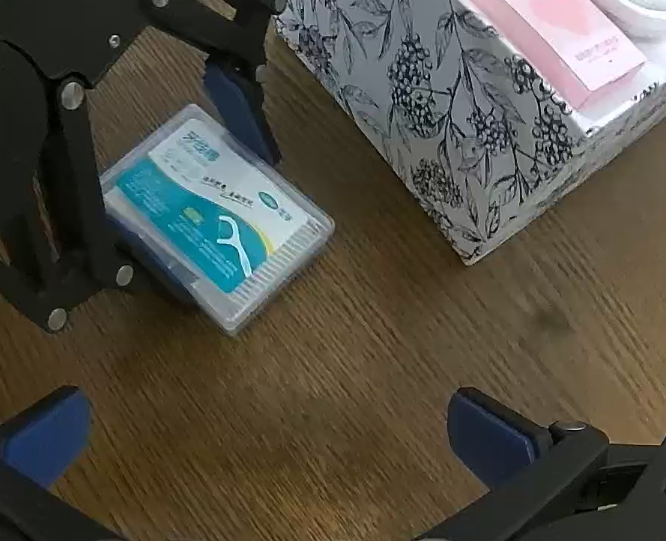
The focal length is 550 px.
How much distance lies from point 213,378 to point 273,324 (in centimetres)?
3.1

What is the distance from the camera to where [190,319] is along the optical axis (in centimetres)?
20.7

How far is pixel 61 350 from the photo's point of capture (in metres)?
0.196

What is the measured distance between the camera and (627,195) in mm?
257

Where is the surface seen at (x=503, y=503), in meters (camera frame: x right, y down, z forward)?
(0.024, 0.031, 0.068)

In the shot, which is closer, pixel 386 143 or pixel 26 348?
pixel 26 348

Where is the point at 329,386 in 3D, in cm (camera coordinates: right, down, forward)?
(-0.1, 4.3, 20.6)

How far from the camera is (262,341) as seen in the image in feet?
0.684

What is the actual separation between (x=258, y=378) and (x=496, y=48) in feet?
0.460

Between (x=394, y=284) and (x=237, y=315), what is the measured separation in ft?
0.214

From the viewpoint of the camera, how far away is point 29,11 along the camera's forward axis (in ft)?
0.358

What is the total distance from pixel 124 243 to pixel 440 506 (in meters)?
0.149

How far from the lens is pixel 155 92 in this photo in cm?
24.1

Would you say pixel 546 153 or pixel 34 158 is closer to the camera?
pixel 34 158

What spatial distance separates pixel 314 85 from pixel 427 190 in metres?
0.078

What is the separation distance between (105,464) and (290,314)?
0.299ft

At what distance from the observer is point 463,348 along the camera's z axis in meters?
0.218

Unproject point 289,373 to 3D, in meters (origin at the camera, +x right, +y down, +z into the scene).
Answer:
(-0.016, 0.039, 0.206)

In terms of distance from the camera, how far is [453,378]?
0.700 ft

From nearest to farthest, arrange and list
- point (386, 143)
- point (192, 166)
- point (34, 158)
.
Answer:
point (34, 158), point (192, 166), point (386, 143)

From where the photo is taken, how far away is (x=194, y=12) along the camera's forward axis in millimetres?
157

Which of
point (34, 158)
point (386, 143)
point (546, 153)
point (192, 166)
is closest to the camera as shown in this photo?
point (34, 158)

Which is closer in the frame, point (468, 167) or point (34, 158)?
point (34, 158)
